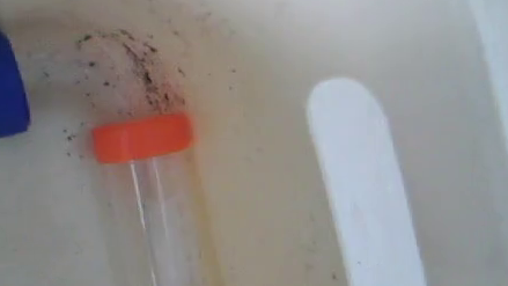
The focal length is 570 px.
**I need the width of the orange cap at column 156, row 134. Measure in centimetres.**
1.4 centimetres

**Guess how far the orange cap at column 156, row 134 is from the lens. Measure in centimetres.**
20.6 centimetres

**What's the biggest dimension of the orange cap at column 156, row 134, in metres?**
0.037 metres

